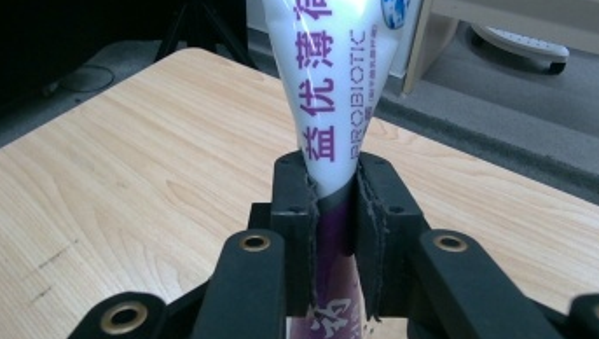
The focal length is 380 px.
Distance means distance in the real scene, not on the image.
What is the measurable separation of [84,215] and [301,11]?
0.947ft

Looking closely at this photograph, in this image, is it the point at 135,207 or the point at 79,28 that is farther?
the point at 79,28

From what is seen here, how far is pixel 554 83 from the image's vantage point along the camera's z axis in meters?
1.497

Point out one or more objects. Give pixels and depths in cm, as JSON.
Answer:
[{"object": "white-and-purple tube", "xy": [337, 55], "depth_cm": 7.8}]

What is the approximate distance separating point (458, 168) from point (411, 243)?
29.3cm

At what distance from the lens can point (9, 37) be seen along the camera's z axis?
3.889 feet

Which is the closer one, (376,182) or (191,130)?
(376,182)

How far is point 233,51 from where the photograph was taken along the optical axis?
1375 millimetres

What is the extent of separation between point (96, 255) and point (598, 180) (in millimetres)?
1368

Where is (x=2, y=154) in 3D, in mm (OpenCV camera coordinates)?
(-273, -14, 344)

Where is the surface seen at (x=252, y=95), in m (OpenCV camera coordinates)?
(-0.052, -0.082, 0.414)

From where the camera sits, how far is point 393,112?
4.602 feet

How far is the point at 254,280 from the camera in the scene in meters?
0.061

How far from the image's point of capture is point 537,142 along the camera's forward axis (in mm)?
1252

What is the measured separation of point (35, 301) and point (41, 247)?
4.4cm

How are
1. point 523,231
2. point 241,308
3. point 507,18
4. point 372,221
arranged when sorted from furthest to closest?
point 507,18
point 523,231
point 372,221
point 241,308

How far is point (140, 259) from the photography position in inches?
10.73

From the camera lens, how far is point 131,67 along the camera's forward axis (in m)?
1.603
